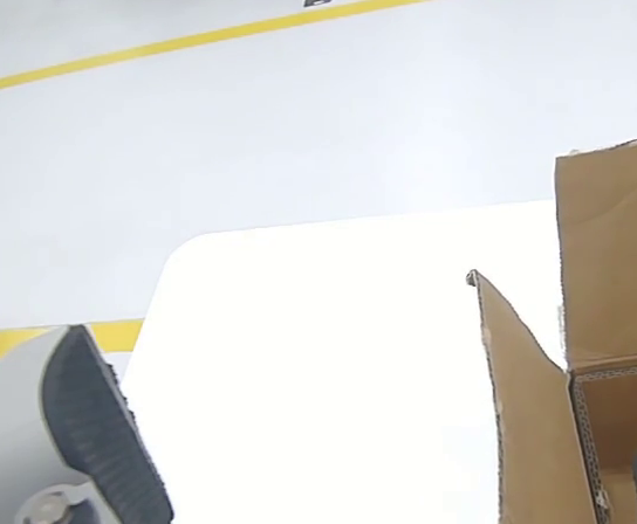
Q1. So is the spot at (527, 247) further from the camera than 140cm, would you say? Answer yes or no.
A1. no

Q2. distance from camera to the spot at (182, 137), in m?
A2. 2.03

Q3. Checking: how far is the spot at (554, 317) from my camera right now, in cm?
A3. 49

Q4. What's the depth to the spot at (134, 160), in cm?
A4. 202

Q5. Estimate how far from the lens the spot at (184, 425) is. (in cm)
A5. 54

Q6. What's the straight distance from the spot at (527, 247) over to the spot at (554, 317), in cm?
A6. 9

